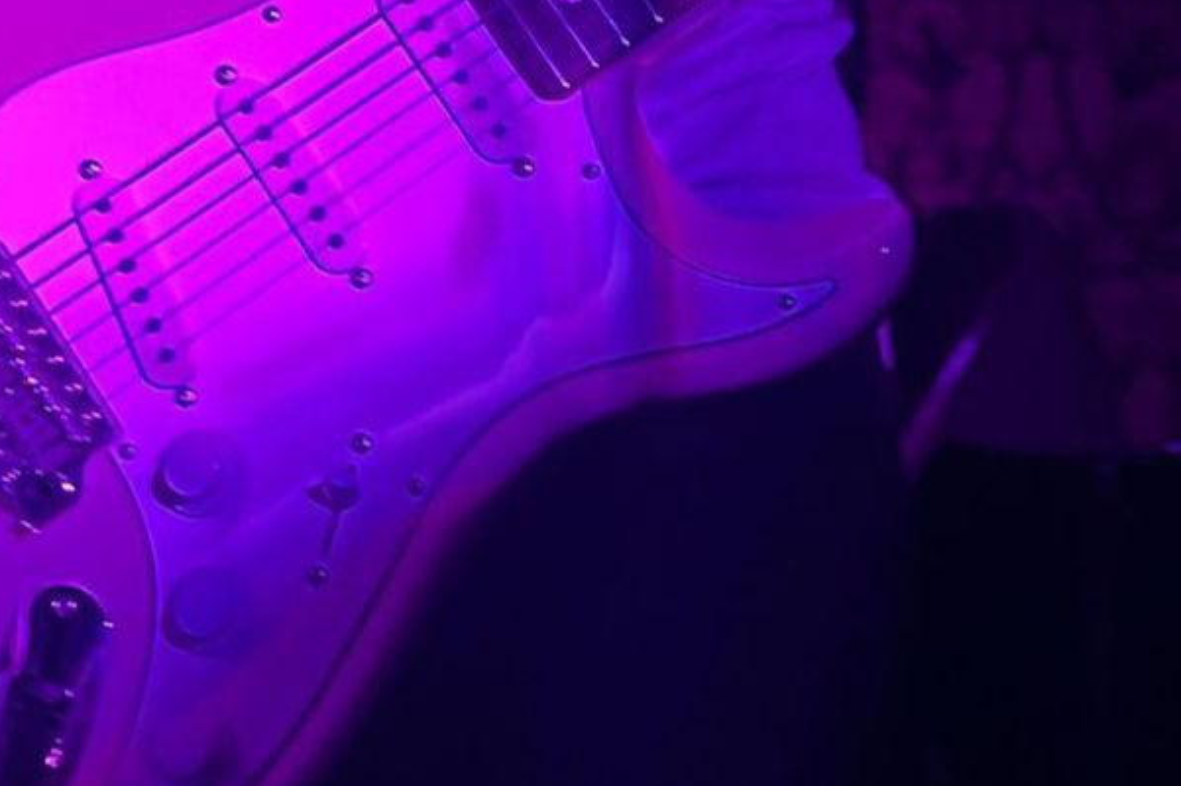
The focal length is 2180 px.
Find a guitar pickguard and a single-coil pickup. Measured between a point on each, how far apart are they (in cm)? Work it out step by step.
Guitar pickguard: pixel (329, 319), depth ~ 67.5 cm
Single-coil pickup: pixel (136, 276), depth ~ 66.7 cm
Gap in the image plane ~ 6.0 cm
Depth gap = 67.5 - 66.7 = 0.8 cm
Distance = sqrt(gap in the image plane**2 + depth gap**2) = sqrt(6.0**2 + 0.8**2) = 6.1 cm
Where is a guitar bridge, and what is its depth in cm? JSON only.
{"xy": [4, 384], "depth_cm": 65.7}
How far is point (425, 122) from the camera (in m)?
0.68
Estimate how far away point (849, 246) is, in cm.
70.6
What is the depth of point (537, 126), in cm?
68.8
